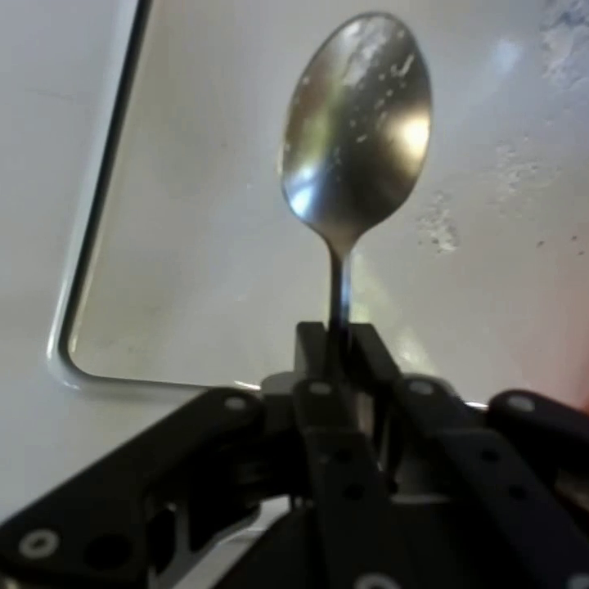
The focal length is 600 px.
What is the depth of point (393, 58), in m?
0.137
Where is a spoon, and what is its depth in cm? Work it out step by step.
Position in the image: (357, 132)
Opposite edges: (279, 161), (396, 209)
Size in pixels = √((396 - 279)² + (209 - 161)²) = 126 px
Actual size ≈ 3.2 cm
Depth = focal length · actual size / size in pixels = 600 · 3.2 / 126 = 15.2 cm
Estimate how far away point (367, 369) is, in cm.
14.6
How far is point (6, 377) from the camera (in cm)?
20.6
